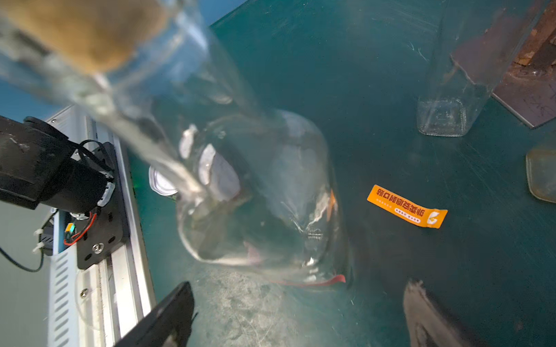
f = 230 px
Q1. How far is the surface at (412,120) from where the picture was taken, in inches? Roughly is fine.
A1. Around 11 inches

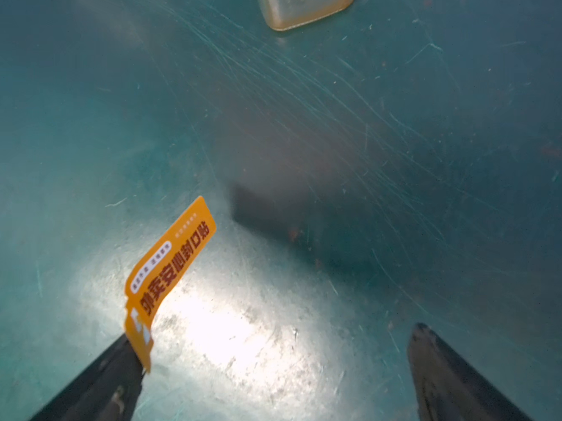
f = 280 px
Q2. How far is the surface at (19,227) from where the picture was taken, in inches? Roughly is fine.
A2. Around 7 inches

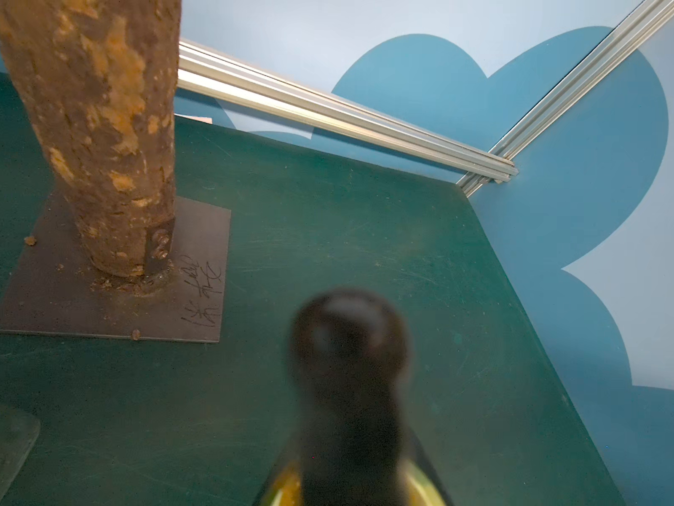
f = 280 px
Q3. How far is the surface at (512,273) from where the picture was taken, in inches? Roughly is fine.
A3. Around 23 inches

